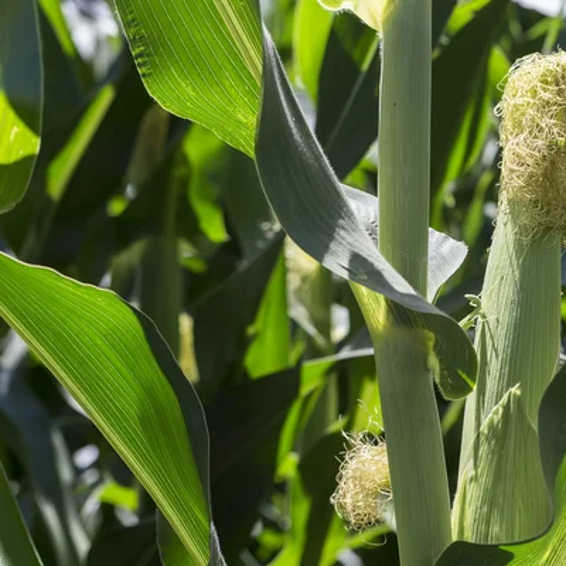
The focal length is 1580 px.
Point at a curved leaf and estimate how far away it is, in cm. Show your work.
Location: (341, 227)
Endpoints: (265, 43), (466, 394)
Size in the image = sqrt((466 - 265)^2 + (394 - 43)^2) = 404 px
Real size ≈ 19.7 cm
Depth = focal length * real size / size in the image = 1580 * 19.7 / 404 = 77.0 cm
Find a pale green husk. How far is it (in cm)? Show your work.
Location: (525, 299)
Endpoints: (491, 541), (555, 53)
Size in the image = sqrt((555 - 491)^2 + (541 - 53)^2) = 492 px
Real size ≈ 26.8 cm
Depth = focal length * real size / size in the image = 1580 * 26.8 / 492 = 86.1 cm
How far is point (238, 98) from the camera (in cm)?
86.6
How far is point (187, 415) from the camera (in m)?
0.857
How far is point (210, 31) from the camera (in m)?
0.857
